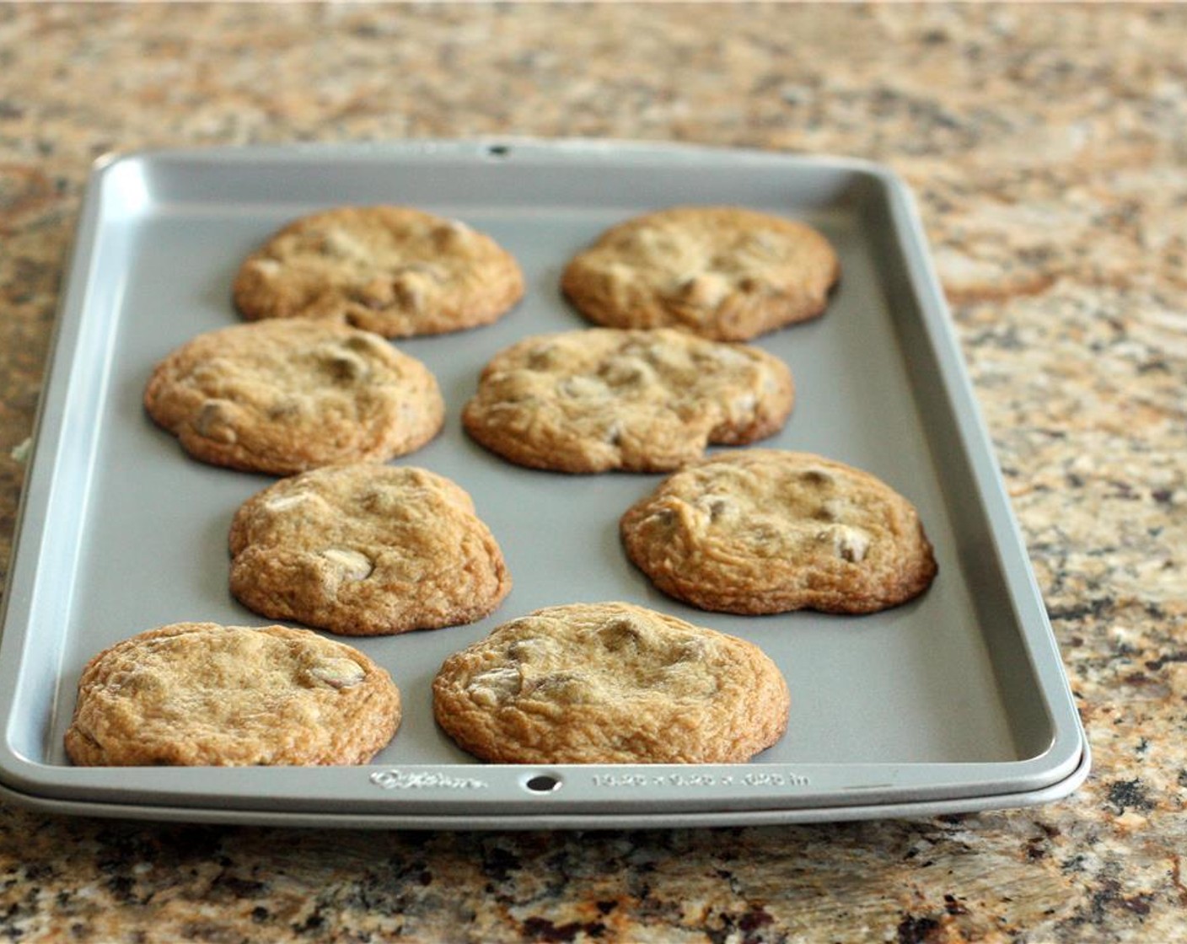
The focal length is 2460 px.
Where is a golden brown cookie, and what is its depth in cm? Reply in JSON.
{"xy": [611, 689], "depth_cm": 56.4}
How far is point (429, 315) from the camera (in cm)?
70.4
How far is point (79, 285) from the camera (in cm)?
68.5
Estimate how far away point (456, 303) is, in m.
0.705
